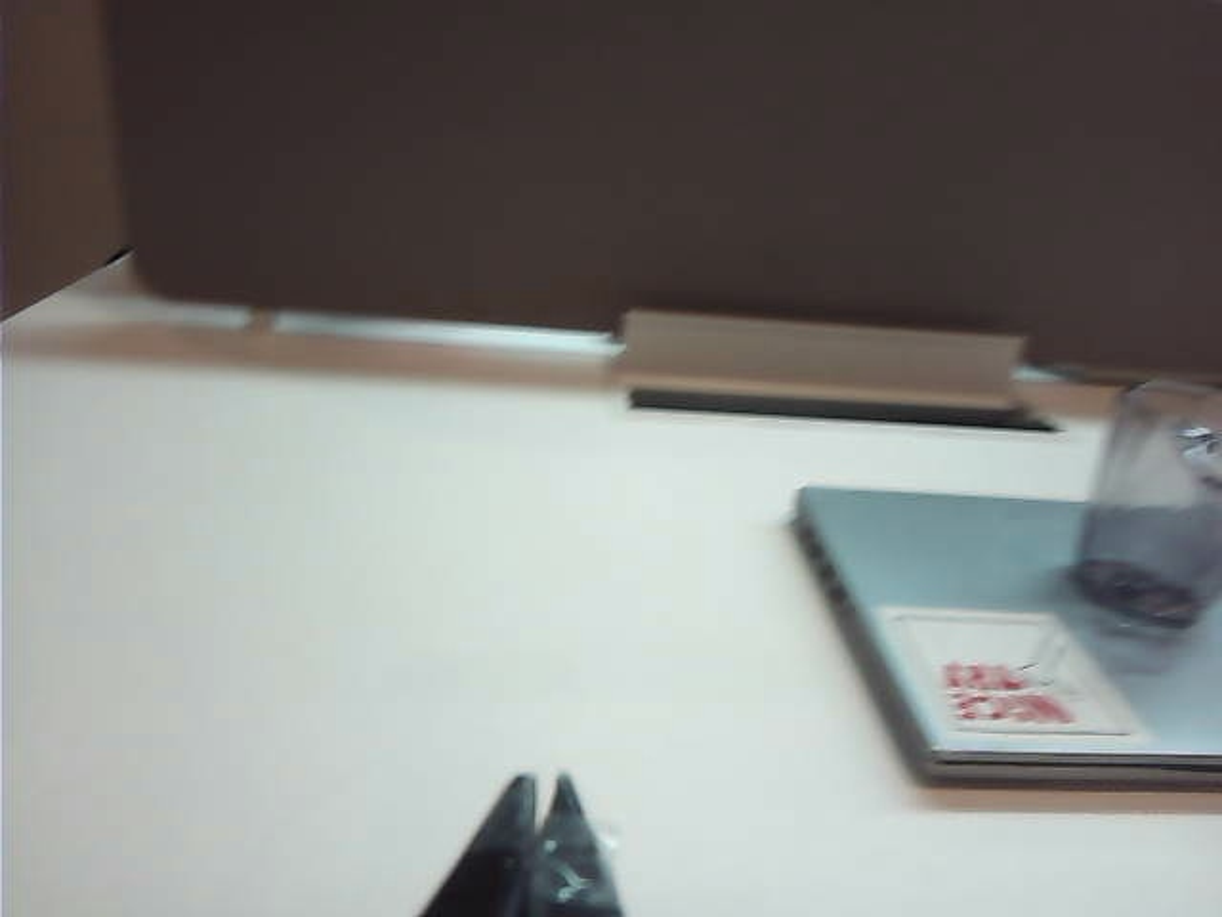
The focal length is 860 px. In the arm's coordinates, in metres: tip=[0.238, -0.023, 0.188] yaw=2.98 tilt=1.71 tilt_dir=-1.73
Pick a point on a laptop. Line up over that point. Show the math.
Laptop: at (955, 554)
Spot straight below the gripper: below the image
Offset right in the image ≈ 0.200 m
Offset up in the image ≈ 0.356 m
Image right, in the arm's axes = (cos(yaw), sin(yaw)) = (cos(2.98), sin(2.98)) = (-0.987, 0.161)
Image up, in the arm's axes = (-sin(yaw), cos(yaw)) = (-0.161, -0.987)
Move = offset right × image right + offset up × image up = 0.200 × (-0.987, 0.161) + 0.356 × (-0.161, -0.987) = (-0.255, -0.319) m
Target = tip + move = (0.238, -0.023) + (-0.255, -0.319) = (-0.017, -0.342) m
Length of the move = √((-0.255)² + (-0.319)²) = 0.408 m
Already lined up (within 0.02 m)? 0.408 ≥ 0.02, so no
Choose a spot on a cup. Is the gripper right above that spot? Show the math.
Cup: at (1150, 505)
Spot straight below the gripper: below the image
Offset right in the image ≈ 0.267 m
Offset up in the image ≈ 0.311 m
Image right, in the arm's axes = (cos(yaw), sin(yaw)) = (cos(2.98), sin(2.98)) = (-0.987, 0.161)
Image up, in the arm's axes = (-sin(yaw), cos(yaw)) = (-0.161, -0.987)
Move = offset right × image right + offset up × image up = 0.267 × (-0.987, 0.161) + 0.311 × (-0.161, -0.987) = (-0.314, -0.264) m
Target = tip + move = (0.238, -0.023) + (-0.314, -0.264) = (-0.076, -0.287) m
Length of the move = √((-0.314)² + (-0.264)²) = 0.410 m
Lined up (within 0.02 m)? 0.410 ≥ 0.02, so no
